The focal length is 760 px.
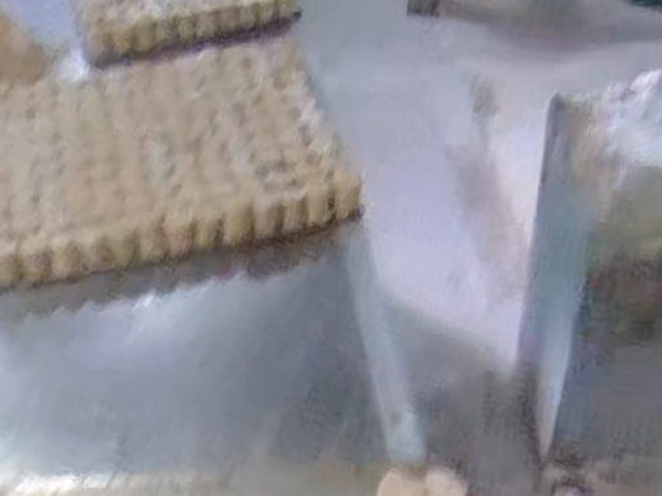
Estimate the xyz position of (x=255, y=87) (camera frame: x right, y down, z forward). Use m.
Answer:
(-0.095, -0.203, 0.949)

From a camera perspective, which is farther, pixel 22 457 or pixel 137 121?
pixel 137 121

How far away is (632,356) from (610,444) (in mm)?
234

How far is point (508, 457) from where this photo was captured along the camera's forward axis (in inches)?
59.71

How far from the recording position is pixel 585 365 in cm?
136.9

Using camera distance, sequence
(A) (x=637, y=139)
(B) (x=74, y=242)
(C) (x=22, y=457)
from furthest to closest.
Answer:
(A) (x=637, y=139) > (B) (x=74, y=242) > (C) (x=22, y=457)

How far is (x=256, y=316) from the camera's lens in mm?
788

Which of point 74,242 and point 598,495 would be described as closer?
point 74,242

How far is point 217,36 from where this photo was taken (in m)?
1.082

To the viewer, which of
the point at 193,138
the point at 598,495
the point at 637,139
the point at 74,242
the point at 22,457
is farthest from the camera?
the point at 598,495

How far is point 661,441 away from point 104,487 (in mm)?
1191

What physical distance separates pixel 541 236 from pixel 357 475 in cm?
79.8

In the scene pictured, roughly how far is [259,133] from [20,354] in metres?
0.372

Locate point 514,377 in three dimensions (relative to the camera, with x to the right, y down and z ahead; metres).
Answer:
(0.359, 0.254, 1.506)

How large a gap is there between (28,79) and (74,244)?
297mm

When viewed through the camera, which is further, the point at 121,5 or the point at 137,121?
the point at 121,5

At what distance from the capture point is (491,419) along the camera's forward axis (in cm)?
152.4

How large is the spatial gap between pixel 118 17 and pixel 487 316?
114.6 centimetres

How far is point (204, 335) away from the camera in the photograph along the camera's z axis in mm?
764

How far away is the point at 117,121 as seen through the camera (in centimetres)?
90.7

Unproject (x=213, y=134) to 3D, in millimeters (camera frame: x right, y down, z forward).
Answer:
(-142, -137, 904)

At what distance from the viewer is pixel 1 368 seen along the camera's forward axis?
70.8 centimetres

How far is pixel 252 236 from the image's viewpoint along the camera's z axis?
0.804 meters
